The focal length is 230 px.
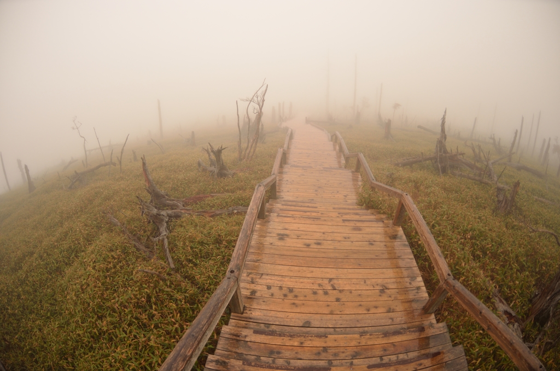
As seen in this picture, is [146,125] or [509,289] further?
[146,125]

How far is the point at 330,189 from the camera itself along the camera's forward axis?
8406 mm

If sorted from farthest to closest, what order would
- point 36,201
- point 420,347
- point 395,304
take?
point 36,201, point 395,304, point 420,347

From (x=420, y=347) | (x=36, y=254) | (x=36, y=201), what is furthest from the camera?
(x=36, y=201)

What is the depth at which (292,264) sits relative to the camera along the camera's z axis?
4.36 m

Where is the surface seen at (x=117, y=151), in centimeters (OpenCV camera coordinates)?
(-1871, -394, 2673)

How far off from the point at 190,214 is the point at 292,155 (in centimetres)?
731

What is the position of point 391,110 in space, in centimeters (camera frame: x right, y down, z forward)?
(3028, -2036, 6275)

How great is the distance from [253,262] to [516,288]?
5.40 m

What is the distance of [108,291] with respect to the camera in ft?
15.7

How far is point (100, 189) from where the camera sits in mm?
11070

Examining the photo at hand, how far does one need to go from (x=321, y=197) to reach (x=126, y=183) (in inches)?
383

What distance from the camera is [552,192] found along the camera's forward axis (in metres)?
12.2

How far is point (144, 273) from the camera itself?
4.95 m

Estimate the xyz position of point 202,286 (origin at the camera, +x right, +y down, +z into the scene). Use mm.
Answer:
(-1565, 2041, 4688)

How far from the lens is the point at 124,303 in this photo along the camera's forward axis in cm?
448

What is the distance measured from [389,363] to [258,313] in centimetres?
180

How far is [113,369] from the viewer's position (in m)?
3.61

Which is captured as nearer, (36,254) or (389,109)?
(36,254)

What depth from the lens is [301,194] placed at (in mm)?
7902

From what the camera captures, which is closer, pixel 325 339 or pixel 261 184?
pixel 325 339

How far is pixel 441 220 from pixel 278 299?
517 centimetres

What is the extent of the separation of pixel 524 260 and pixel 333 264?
4.73 metres
